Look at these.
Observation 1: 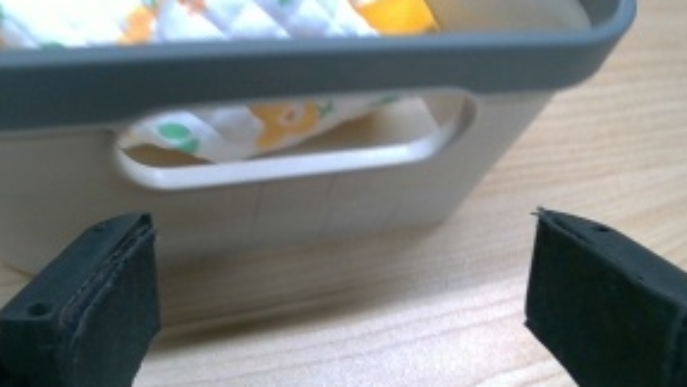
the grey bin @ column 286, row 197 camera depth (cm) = 14.4
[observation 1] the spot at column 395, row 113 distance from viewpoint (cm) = 23.3
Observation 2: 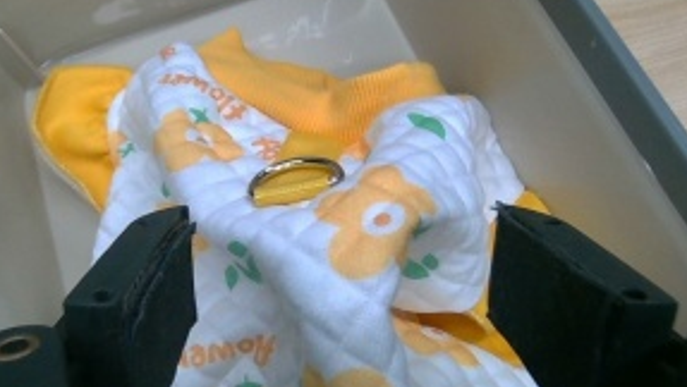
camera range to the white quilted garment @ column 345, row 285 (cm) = 10.5
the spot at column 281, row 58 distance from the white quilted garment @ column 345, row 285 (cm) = 15.7
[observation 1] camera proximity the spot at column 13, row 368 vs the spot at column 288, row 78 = spot at column 13, row 368
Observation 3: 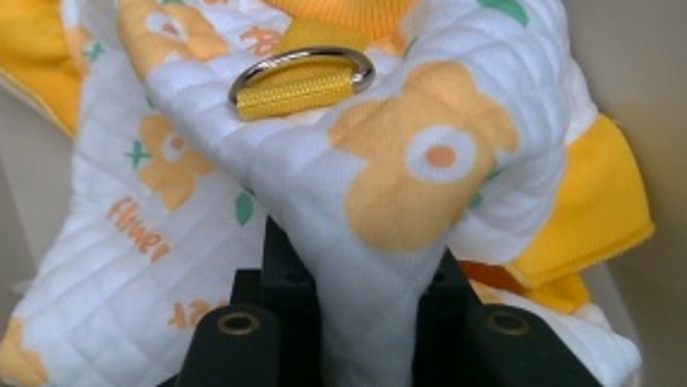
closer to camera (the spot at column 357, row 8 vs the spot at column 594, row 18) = spot at column 357, row 8
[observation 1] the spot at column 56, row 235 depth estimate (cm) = 13.1
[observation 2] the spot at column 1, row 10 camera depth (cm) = 18.9
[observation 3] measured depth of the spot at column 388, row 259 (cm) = 7.7
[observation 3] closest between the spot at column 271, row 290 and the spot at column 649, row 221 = spot at column 271, row 290
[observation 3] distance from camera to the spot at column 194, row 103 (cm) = 9.7
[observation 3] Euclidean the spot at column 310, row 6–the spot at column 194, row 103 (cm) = 4.9
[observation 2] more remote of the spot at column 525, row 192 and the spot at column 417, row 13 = spot at column 417, row 13
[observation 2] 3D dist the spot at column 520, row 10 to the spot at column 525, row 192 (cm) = 6.1
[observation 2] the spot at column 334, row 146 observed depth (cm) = 16.8
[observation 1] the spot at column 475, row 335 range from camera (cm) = 17.8
